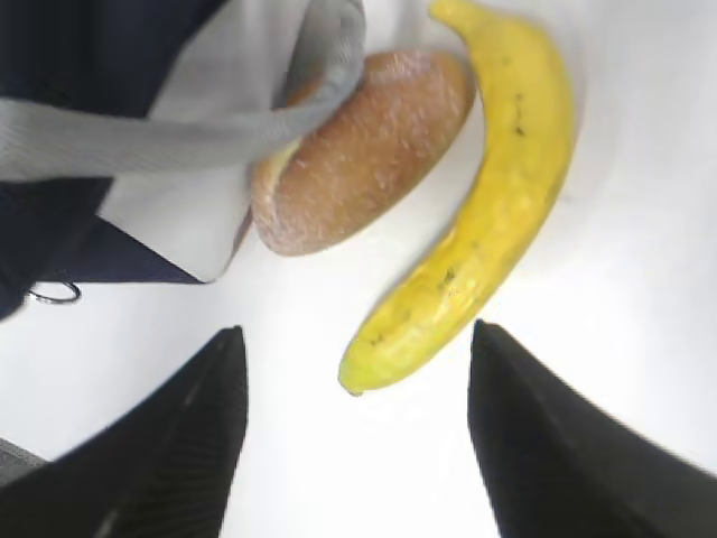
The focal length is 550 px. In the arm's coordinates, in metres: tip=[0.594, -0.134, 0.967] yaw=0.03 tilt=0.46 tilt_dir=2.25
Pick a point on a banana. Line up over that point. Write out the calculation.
Banana: pixel (421, 327)
Going straight down, the gripper lands at: (432, 287)
Offset right in the picture ≈ -0.005 m
Offset up in the picture ≈ -0.019 m
Picture right, in the arm's axes = (cos(yaw), sin(yaw)) = (cos(0.03), sin(0.03)) = (1.000, 0.030)
Picture up, in the arm's axes = (-sin(yaw), cos(yaw)) = (-0.030, 1.000)
Move = offset right × picture right + offset up × picture up = -0.005 × (1.000, 0.030) + (-0.019) × (-0.030, 1.000) = (-0.004, -0.019) m
Target = tip + move = (0.594, -0.134) + (-0.004, -0.019) = (0.590, -0.153) m
Length of the move = √((-0.004)² + (-0.019)²) = 0.019 m
Lined up before the move (within 0.02 m)? 0.019 < 0.02, so yes
